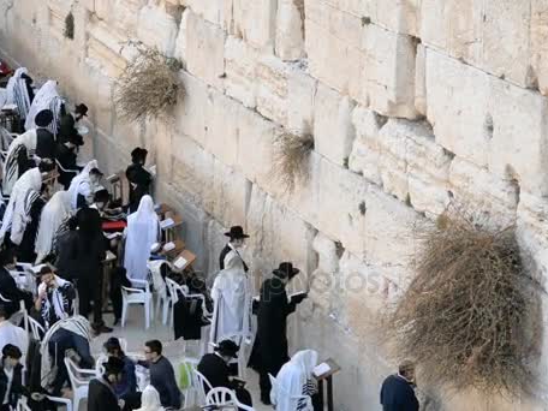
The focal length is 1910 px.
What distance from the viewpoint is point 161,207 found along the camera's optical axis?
719 inches

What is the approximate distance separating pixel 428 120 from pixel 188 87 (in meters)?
4.83

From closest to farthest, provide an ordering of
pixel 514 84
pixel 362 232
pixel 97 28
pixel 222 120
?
1. pixel 514 84
2. pixel 362 232
3. pixel 222 120
4. pixel 97 28

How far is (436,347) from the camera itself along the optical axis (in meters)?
12.9

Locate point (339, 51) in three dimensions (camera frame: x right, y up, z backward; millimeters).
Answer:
(515, 1213, -15011)

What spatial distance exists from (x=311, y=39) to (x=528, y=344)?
3.88m

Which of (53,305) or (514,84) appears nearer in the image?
(514,84)

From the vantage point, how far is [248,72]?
16952 mm

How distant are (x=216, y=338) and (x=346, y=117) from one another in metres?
2.32

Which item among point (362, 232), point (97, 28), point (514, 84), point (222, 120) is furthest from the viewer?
point (97, 28)

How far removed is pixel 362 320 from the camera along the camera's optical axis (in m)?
15.1

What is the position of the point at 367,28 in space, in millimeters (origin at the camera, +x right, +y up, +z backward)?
(708, 1348, -14528)

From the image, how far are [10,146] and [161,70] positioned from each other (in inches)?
94.2

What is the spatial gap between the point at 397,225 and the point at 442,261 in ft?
4.97

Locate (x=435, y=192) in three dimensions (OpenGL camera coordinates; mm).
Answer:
(1170, 91, -13836)

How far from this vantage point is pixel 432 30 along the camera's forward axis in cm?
1362

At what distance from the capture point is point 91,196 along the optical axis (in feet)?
60.5

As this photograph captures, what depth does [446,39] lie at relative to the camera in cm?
1342

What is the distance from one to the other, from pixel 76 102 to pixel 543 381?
33.9ft

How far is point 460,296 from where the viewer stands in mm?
12727

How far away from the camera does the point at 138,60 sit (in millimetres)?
19336

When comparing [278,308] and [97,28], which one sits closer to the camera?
[278,308]

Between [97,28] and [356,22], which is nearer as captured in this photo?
[356,22]
